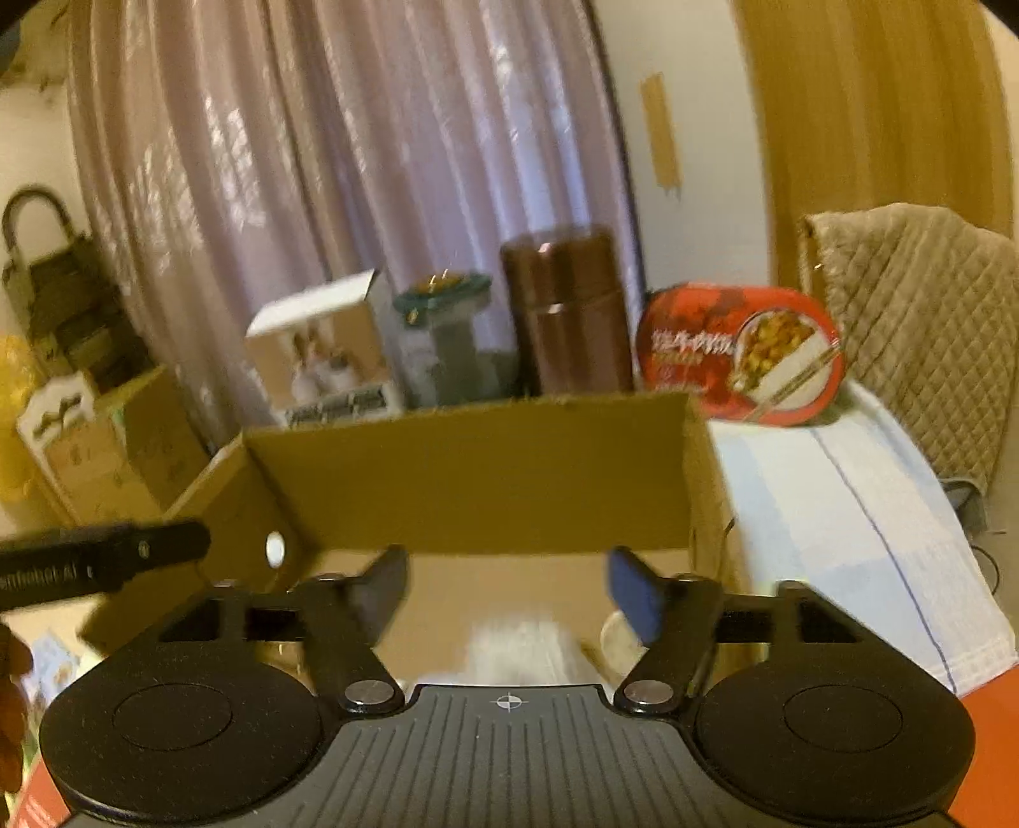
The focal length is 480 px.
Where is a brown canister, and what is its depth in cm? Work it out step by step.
Location: (567, 300)
Edge pixels: (515, 323), (625, 303)
Span in pixels = √((625 - 515)² + (323 - 303)²) = 112 px
Real span ≈ 10.4 cm
Distance = focal length · real span / span in pixels = 480 · 10.4 / 112 = 44.6 cm
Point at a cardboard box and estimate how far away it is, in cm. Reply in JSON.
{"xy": [507, 501], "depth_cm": 31.8}
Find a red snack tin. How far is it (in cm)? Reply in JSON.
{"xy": [758, 355], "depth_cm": 39.3}
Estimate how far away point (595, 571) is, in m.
0.322
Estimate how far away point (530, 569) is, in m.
0.336
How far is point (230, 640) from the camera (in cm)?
6.3
